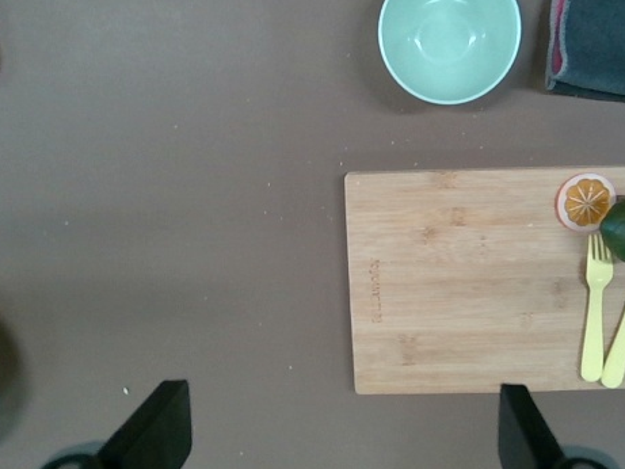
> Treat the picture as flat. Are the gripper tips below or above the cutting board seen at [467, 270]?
below
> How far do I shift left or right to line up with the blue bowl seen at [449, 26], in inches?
2.9 in to the right
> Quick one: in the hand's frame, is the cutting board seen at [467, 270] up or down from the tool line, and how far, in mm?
48 mm down
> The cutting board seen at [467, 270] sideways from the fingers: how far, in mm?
97 mm to the right
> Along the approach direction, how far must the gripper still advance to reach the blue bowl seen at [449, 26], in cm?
34.0 cm
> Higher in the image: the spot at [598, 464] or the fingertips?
the fingertips
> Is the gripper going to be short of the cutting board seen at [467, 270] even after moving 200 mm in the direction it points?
yes
